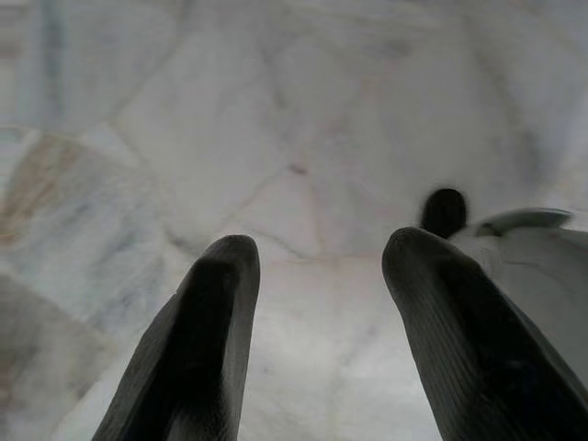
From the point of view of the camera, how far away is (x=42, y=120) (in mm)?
843

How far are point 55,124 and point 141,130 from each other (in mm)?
219

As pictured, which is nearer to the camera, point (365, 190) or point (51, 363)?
point (365, 190)

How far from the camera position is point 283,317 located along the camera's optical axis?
670mm

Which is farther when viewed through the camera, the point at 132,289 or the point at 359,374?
the point at 132,289

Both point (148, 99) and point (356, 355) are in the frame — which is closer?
point (356, 355)

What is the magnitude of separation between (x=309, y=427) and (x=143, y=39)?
85.1 centimetres

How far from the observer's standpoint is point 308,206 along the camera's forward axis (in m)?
0.656

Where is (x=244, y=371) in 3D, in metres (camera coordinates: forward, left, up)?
(0.075, 0.010, -0.030)

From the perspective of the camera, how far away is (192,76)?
2.511ft

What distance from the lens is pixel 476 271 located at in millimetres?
74

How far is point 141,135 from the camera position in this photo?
0.786 meters

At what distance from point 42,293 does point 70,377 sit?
192mm

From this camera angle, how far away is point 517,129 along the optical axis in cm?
59.6

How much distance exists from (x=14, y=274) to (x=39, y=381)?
0.808 feet

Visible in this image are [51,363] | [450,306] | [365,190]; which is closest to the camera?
[450,306]

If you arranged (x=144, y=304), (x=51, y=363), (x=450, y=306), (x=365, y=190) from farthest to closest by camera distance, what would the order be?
(x=51, y=363) → (x=144, y=304) → (x=365, y=190) → (x=450, y=306)

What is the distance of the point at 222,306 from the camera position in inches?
2.55

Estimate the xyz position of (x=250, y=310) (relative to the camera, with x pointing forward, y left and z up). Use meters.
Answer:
(0.082, 0.010, -0.020)

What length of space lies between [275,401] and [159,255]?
1.134 feet

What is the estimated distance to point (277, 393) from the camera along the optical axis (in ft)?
2.221

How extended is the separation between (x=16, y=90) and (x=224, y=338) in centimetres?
105.9

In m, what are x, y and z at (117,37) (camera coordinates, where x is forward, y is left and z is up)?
(0.823, 0.393, 0.403)
